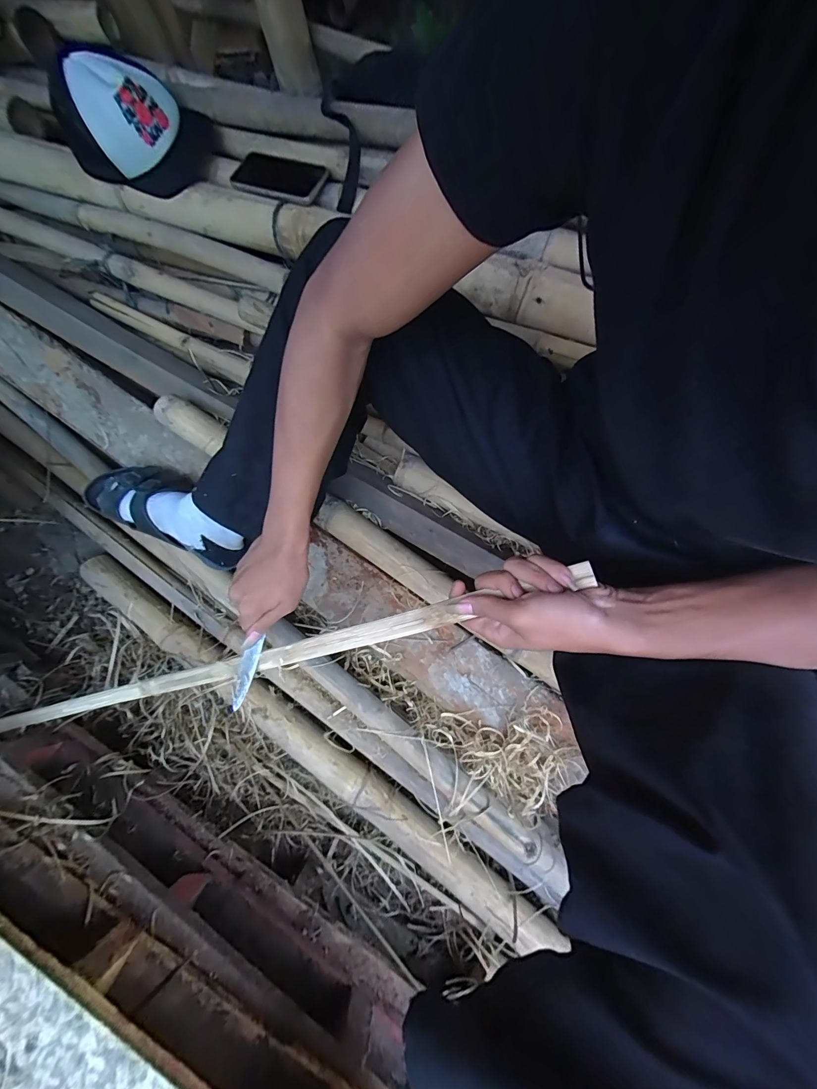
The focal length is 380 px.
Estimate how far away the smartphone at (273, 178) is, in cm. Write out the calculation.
Opposite edges: (236, 169), (323, 187)
Physical size across the view: about 15.1 cm
Apparent size = sqrt((323 - 236)^2 + (187 - 169)^2) = 89 px
Distance = focal length * physical size / apparent size = 380 * 15.1 / 89 = 64.5 cm
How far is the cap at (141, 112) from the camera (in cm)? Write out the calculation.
Opposite edges: (52, 61), (200, 181)
Physical size across the view: about 32.6 cm
Apparent size = sqrt((200 - 52)^2 + (181 - 61)^2) = 191 px
Distance = focal length * physical size / apparent size = 380 * 32.6 / 191 = 64.9 cm
